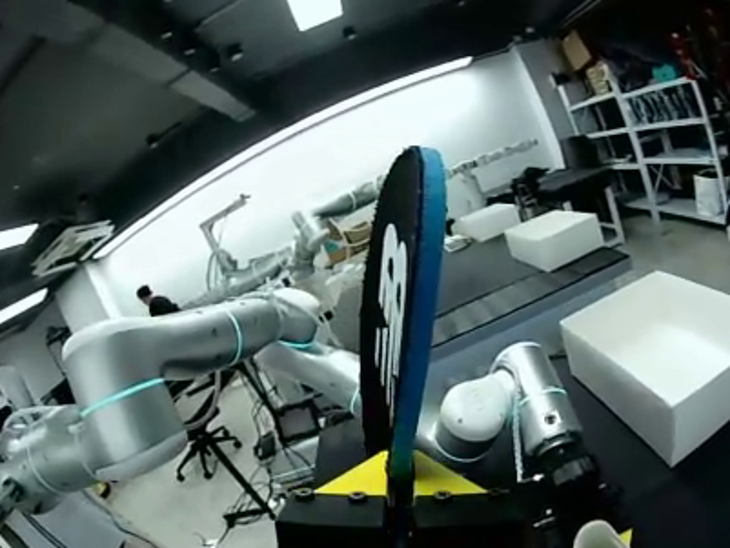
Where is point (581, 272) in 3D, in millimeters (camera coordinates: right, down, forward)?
(794, -22, 1252)

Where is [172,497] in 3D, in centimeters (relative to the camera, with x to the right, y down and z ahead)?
(-162.8, 174.5, 243.2)

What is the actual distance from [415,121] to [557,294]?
368.9 cm

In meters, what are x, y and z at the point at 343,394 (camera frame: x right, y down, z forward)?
(-0.041, 0.213, 0.658)

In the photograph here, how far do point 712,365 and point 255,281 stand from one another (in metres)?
1.809

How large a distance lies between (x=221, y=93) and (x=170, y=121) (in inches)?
46.57

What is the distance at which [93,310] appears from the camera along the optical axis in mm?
4694

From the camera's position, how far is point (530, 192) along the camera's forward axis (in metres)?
3.393

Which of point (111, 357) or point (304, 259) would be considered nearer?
point (111, 357)

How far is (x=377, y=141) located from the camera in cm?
441.2

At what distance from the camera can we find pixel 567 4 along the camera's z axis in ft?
11.044

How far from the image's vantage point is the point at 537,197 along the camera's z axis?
10.843 feet

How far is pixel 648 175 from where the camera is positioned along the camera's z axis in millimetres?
3170

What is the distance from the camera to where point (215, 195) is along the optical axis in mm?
4596

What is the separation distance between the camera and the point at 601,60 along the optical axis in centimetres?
298.4

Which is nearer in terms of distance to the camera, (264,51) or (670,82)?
(670,82)

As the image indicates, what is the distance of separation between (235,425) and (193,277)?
2.254 meters

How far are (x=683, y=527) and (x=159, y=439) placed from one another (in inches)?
26.89

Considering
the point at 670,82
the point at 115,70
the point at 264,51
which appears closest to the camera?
the point at 670,82

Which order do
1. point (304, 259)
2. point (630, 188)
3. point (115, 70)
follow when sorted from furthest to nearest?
1. point (630, 188)
2. point (115, 70)
3. point (304, 259)

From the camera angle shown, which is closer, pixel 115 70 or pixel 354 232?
pixel 115 70

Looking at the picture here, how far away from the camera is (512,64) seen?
417.5 centimetres

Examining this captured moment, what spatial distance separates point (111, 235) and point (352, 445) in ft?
17.078
